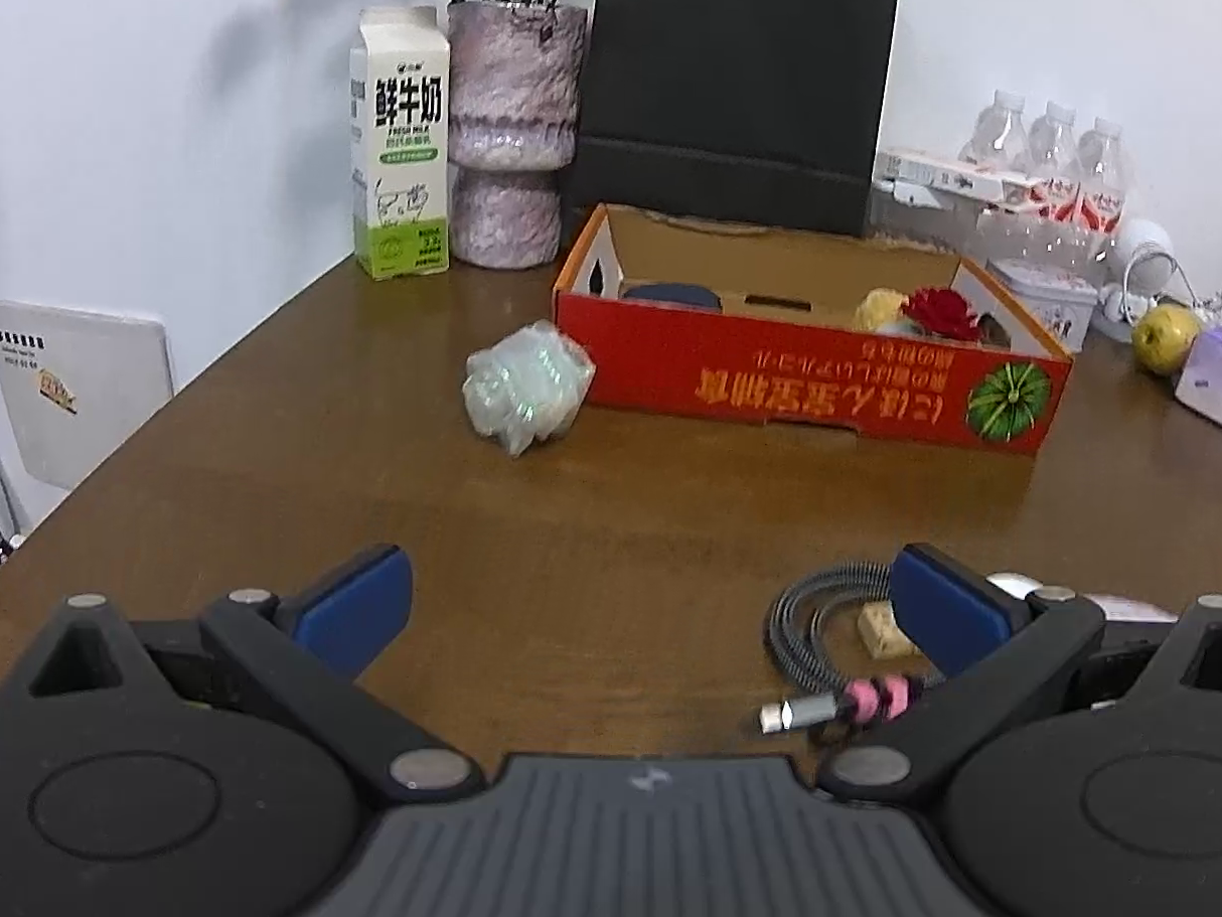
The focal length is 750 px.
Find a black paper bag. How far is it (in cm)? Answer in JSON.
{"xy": [737, 63], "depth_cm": 58.4}
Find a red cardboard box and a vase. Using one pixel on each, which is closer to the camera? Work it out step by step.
Red cardboard box: at (782, 354), depth ≈ 42.9 cm
Vase: at (513, 54), depth ≈ 57.5 cm
Depths: 42.9 < 57.5
Closer to the camera: red cardboard box
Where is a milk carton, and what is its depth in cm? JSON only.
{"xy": [402, 54], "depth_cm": 54.7}
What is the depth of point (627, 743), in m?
0.238
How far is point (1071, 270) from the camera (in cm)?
69.2
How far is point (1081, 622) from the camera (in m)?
0.084
